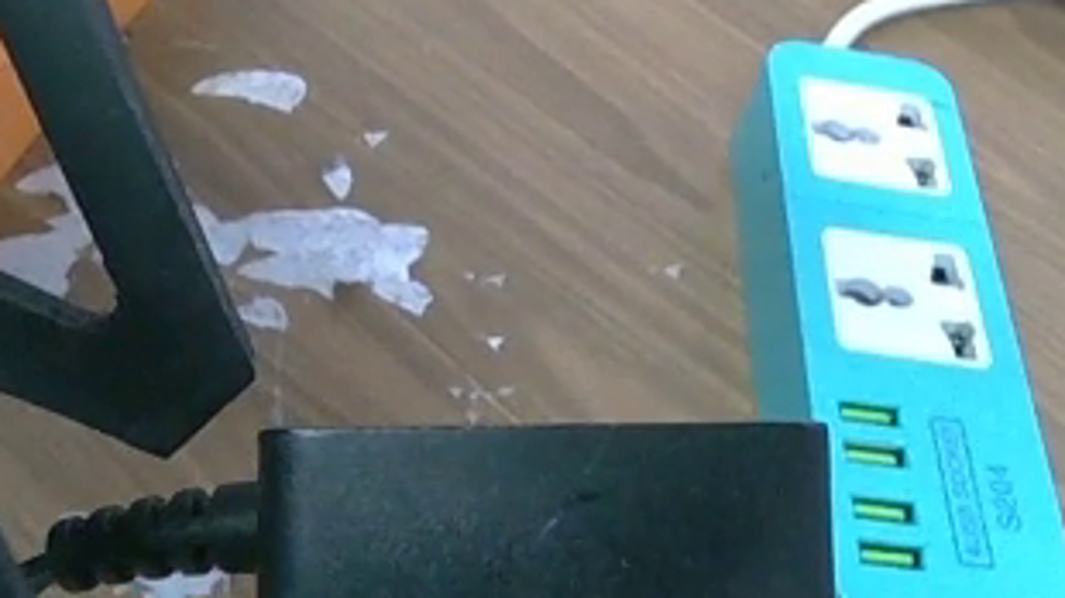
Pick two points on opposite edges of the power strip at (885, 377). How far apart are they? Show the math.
Actual span ≈ 5.5 cm
Endpoints: (765, 409), (1017, 344)
Apparent span = √((1017 - 765)² + (409 - 344)²) = 260 px
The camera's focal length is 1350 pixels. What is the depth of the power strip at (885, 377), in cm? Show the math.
Depth = focal length · actual span / apparent span = 1350 · 5.5 / 260 = 28.6 cm
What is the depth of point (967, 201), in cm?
31.0
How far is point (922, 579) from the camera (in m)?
0.241
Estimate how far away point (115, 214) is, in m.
0.139
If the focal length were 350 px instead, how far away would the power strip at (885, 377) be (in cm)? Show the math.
Depth = focal length · actual span / apparent span = 350 · 5.5 / 260 = 7.4 cm
